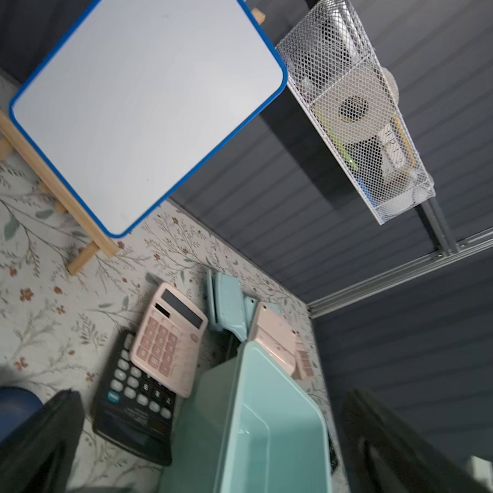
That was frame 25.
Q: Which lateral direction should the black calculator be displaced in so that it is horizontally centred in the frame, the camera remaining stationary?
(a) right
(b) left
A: a
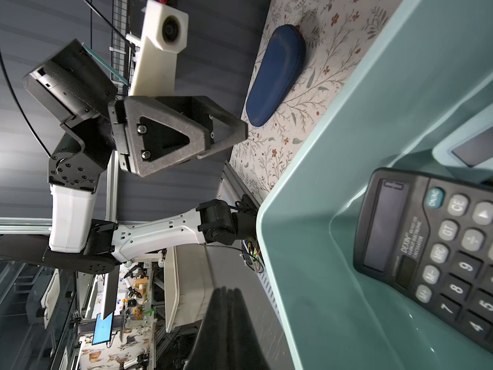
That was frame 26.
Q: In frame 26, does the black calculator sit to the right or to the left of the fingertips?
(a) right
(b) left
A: a
